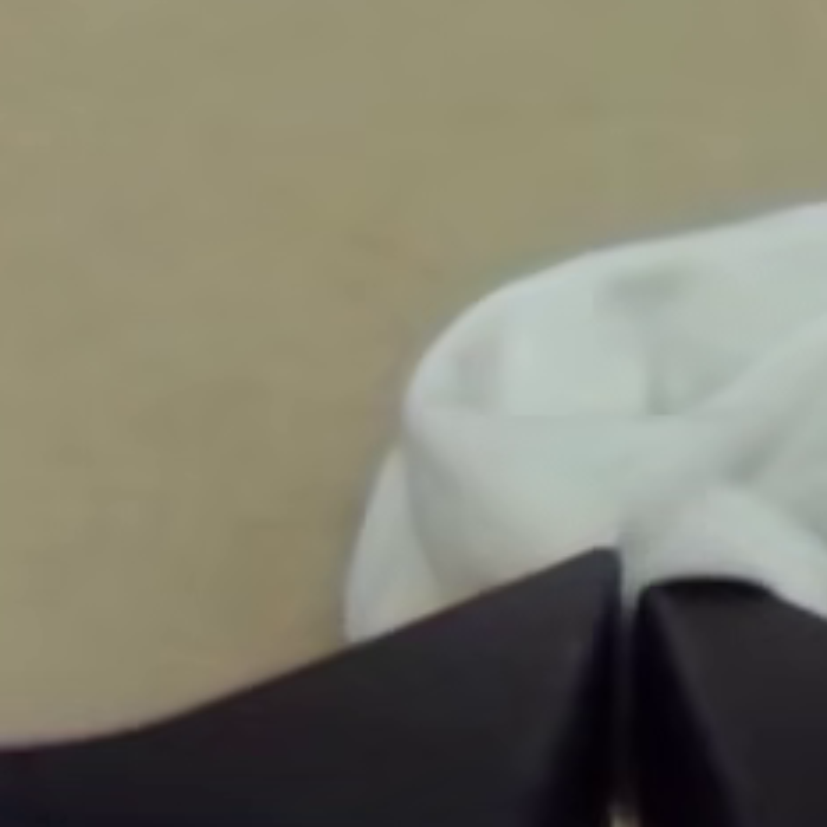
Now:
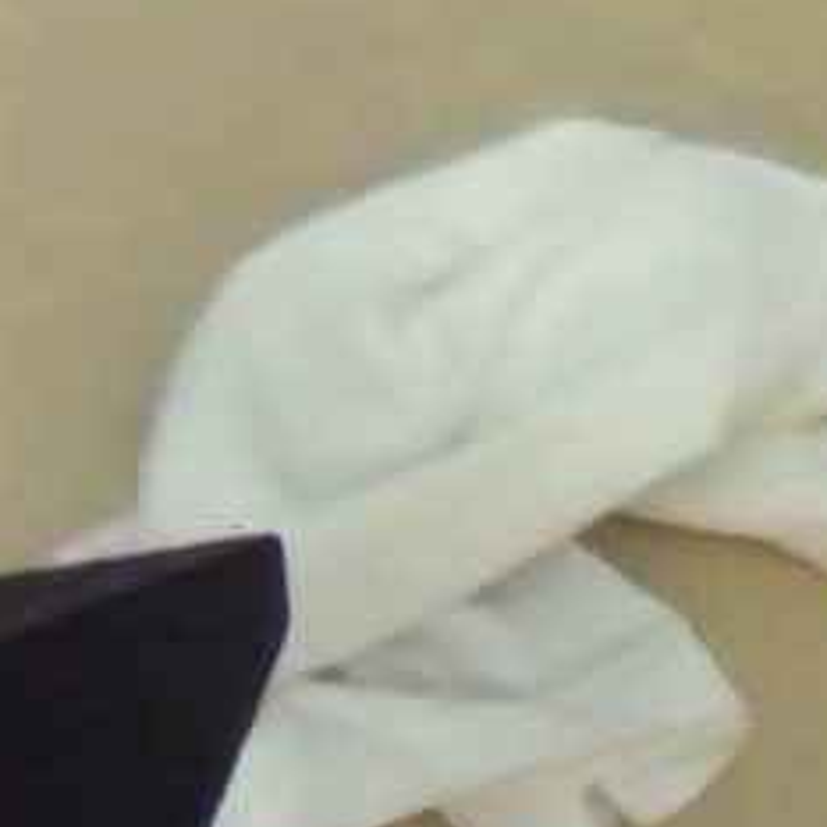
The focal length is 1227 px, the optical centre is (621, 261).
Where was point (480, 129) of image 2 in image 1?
[702, 218]
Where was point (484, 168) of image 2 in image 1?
[733, 243]
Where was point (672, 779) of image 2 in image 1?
out of view
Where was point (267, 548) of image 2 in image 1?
on the gripper
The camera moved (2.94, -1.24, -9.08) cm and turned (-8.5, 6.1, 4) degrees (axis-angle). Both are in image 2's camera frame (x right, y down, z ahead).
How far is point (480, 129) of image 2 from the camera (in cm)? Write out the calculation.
Match in image 1: (702, 218)
Lens distortion: small
Without the rotation = (702, 218) rotated by (8.5, -6.1, -4) degrees = (562, 33)
Parallax in y = 33 - 129 = -96 px
Pixels from centre = 33 - 261 = -228 px
Depth = (focal length × move down - pixels from centre × move ahead) / parallax = (1227 × (-1.24) - (-228) × (-9.08)) / (-96) = (-1521.48 - 2070.24) / (-96) = -3591.72 / (-96) = 37.4 cm
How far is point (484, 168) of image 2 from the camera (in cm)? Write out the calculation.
Match in image 1: (733, 243)
Lens distortion: small
Without the rotation = (733, 243) rotated by (8.5, -6.1, -4) degrees = (595, 56)
Parallax in y = 56 - 168 = -112 px
Pixels from centre = 56 - 261 = -205 px
Depth = (focal length × move down - pixels from centre × move ahead) / parallax = (1227 × (-1.24) - (-205) × (-9.08)) / (-112) = (-1521.48 - 1861.4) / (-112) = -3382.88 / (-112) = 30.2 cm
